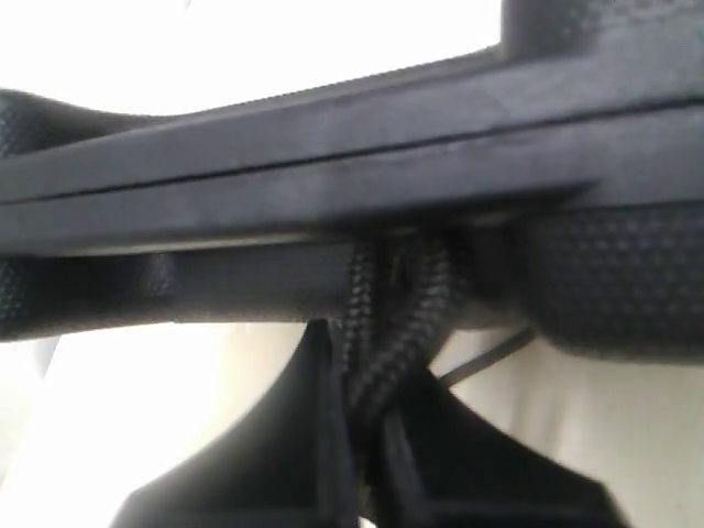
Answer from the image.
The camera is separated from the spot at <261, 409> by eight centimetres.
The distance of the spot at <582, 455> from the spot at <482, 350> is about six centimetres.
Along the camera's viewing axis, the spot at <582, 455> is twenty-three centimetres out.
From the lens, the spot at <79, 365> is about thirty-eight centimetres away.
